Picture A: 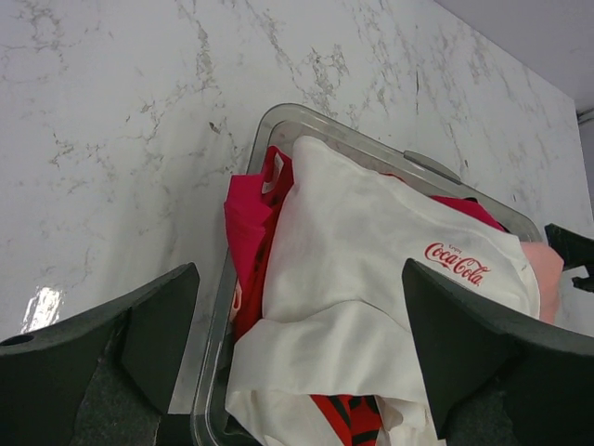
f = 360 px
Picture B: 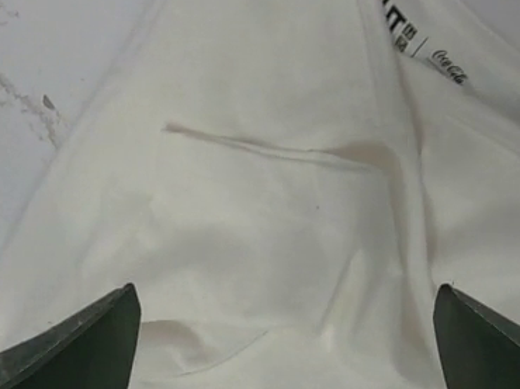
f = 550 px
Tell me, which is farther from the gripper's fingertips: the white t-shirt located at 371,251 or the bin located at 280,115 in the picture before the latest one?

The bin

